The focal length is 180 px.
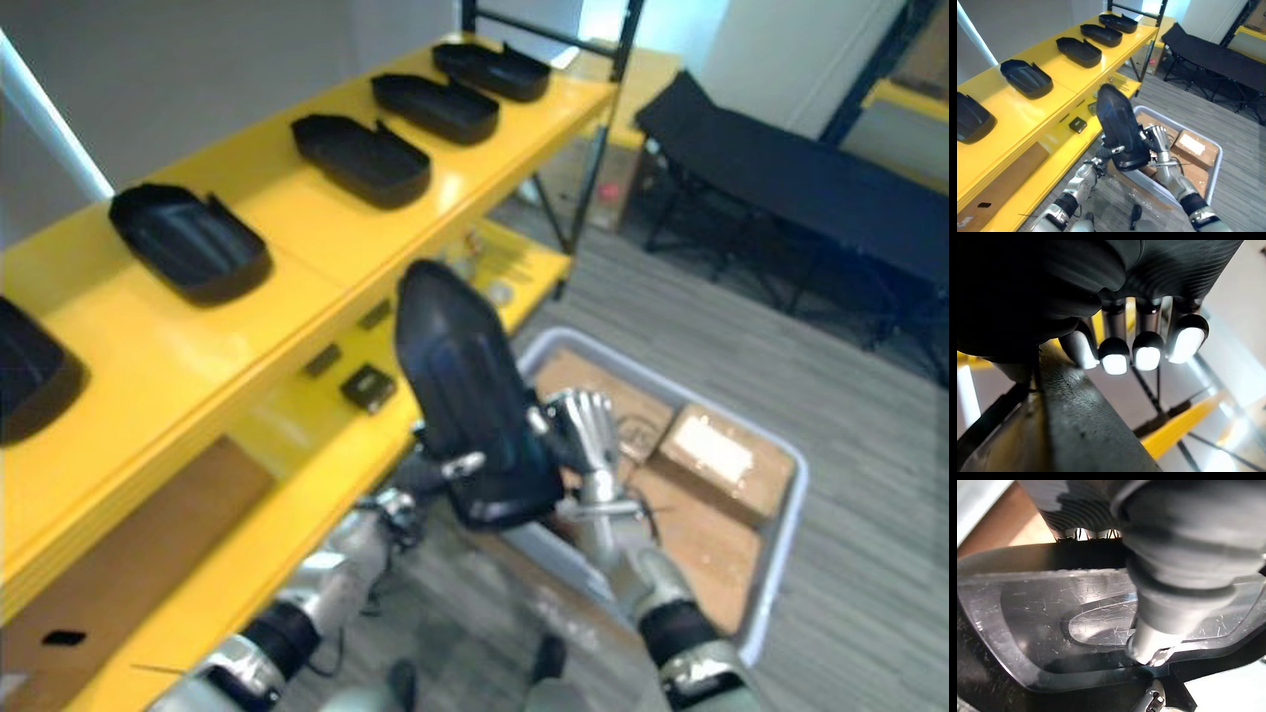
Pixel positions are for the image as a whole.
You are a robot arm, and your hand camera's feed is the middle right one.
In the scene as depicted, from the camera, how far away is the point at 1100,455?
73 millimetres

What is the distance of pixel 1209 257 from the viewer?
6.5 cm

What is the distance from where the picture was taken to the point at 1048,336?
75 millimetres

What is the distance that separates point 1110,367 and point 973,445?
9.0 centimetres

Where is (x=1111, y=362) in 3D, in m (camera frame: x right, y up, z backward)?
(0.000, -0.005, -0.113)

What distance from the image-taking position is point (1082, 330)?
0.10m

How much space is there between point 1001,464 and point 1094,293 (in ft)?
0.24

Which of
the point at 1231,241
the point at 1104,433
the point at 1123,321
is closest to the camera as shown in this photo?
the point at 1231,241

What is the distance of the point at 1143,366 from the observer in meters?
0.12

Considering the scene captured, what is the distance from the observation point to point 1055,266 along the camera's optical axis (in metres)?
0.05

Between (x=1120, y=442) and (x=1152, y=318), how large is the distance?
7.7 cm

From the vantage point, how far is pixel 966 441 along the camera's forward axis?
0.11 m

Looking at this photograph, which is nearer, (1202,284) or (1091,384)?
(1202,284)

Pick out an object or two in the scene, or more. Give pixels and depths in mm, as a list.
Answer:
- housing (1071, 447): 66 mm

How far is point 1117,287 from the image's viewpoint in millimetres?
69

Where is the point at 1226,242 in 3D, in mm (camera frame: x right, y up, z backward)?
(39, 38, -61)

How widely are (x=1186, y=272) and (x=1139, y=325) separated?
56mm
